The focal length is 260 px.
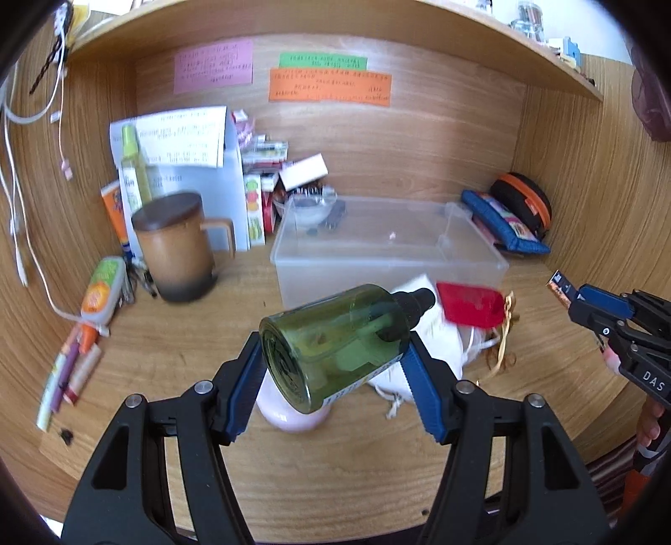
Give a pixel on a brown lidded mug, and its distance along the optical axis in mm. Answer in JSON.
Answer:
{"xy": [175, 247], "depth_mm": 233}

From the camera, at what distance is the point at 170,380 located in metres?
0.196

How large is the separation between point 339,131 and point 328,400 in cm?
43.6

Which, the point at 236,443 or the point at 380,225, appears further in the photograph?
the point at 380,225

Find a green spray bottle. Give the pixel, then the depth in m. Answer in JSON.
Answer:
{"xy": [336, 343], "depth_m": 0.085}

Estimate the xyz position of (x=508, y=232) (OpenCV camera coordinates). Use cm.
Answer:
(29.4, -6.7, 36.4)

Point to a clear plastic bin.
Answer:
(389,251)

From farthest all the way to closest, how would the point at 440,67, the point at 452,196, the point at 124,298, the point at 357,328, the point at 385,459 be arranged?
the point at 452,196 > the point at 440,67 > the point at 124,298 > the point at 385,459 > the point at 357,328

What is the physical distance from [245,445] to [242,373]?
13.5 centimetres

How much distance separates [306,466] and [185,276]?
228 millimetres

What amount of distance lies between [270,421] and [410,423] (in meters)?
0.115

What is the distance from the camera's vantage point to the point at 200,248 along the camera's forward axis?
0.260 meters

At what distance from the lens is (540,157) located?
0.362 meters

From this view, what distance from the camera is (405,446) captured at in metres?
0.167

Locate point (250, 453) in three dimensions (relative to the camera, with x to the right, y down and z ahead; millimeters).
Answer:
(-66, 142, 156)

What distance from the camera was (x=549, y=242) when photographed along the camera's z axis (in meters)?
0.377

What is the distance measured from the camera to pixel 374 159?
1.460 ft

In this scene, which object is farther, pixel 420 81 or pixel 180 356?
pixel 420 81

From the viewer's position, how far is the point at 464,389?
6.9cm

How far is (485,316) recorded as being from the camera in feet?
0.593
